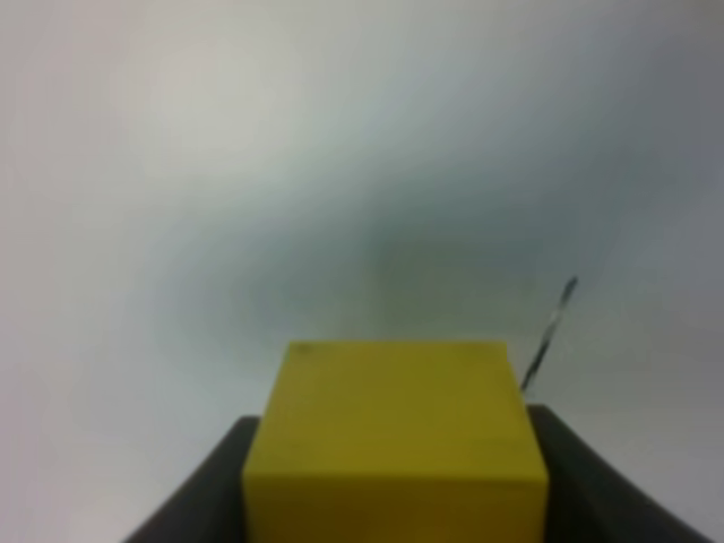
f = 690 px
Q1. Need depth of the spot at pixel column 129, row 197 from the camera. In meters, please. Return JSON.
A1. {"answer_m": 0.169}

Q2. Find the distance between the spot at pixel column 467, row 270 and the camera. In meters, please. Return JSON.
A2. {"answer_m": 0.179}

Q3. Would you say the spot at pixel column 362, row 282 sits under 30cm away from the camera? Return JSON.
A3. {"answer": true}

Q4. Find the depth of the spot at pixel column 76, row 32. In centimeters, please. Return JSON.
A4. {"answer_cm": 15.5}

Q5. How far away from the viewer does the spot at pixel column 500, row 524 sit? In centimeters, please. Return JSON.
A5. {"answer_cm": 10.9}

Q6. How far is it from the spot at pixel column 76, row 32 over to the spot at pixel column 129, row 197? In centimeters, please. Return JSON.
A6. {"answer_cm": 3.8}

